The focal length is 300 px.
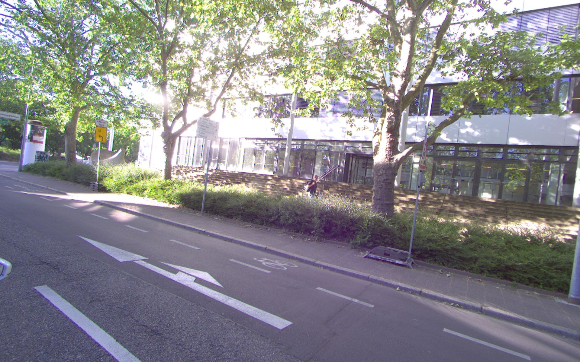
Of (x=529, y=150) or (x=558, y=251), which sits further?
(x=529, y=150)

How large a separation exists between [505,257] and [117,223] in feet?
32.5

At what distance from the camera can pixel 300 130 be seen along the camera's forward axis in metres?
24.5

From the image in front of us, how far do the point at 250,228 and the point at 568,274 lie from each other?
8.01m

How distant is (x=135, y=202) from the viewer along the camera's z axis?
1252cm

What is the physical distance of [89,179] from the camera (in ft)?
53.0

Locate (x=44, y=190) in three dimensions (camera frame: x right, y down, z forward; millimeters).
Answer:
(-11887, 59, 14371)

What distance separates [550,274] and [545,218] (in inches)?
307

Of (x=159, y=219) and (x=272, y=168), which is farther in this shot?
(x=272, y=168)

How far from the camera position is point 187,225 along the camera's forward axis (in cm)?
920

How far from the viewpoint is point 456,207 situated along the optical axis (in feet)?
44.6

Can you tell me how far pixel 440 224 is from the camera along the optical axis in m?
8.95

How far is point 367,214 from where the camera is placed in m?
8.53

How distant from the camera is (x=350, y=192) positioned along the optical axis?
1664 cm

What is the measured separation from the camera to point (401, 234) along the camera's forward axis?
7.83 m

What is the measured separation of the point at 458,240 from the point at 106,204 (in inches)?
475

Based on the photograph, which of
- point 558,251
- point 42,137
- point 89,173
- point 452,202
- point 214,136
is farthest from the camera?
point 42,137

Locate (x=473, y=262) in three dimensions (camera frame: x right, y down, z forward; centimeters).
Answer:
(433, 168, 707)

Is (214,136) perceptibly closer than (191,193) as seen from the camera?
Yes

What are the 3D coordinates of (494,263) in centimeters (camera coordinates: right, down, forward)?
(461, 162, 675)

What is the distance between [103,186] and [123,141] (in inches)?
1812

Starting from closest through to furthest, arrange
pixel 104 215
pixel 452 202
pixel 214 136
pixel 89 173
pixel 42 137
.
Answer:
pixel 104 215
pixel 214 136
pixel 452 202
pixel 89 173
pixel 42 137

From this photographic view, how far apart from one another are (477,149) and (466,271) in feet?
60.7
